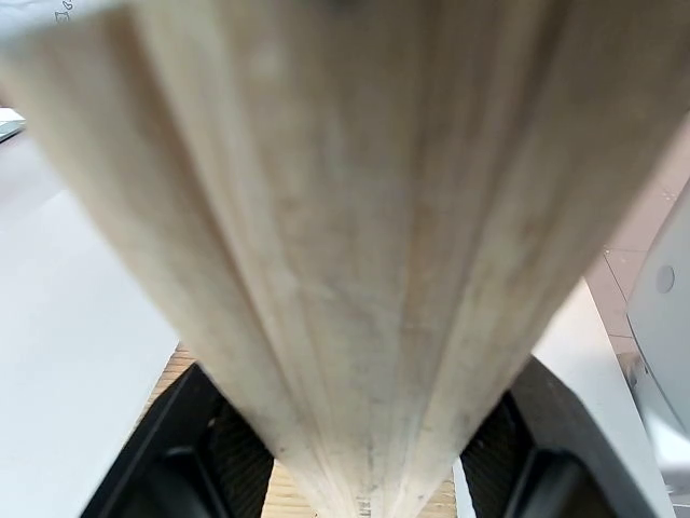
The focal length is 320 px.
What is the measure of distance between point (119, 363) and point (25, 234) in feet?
1.052

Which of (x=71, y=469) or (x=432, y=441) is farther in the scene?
(x=71, y=469)

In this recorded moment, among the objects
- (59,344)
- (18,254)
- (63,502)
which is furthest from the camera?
(18,254)

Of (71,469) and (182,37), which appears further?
(71,469)

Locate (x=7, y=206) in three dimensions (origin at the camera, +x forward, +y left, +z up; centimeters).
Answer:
(51.9, 56.1, 11.7)

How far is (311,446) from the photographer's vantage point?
0.066 m

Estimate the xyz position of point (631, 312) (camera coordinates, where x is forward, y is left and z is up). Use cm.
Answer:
(26.9, -22.5, -2.7)

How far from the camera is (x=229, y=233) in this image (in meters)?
0.039

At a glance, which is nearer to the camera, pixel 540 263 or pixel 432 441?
pixel 540 263

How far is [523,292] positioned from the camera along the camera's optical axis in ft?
0.140

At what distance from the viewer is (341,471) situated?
2.75 inches

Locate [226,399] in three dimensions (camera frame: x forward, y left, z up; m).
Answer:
(0.060, 0.024, -0.022)

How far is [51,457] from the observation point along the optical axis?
0.837 feet

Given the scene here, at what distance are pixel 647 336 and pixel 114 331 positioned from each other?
0.477 m

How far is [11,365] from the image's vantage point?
1.031 ft

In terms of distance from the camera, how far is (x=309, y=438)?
6.4cm

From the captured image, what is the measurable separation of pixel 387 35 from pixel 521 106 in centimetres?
1.4

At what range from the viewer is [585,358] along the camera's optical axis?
0.986 feet

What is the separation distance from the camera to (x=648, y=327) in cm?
24.5

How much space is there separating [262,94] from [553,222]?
0.111 feet

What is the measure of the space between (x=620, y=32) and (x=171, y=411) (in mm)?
76

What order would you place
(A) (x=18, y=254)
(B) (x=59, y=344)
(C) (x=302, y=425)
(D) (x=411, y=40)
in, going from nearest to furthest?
(D) (x=411, y=40) → (C) (x=302, y=425) → (B) (x=59, y=344) → (A) (x=18, y=254)
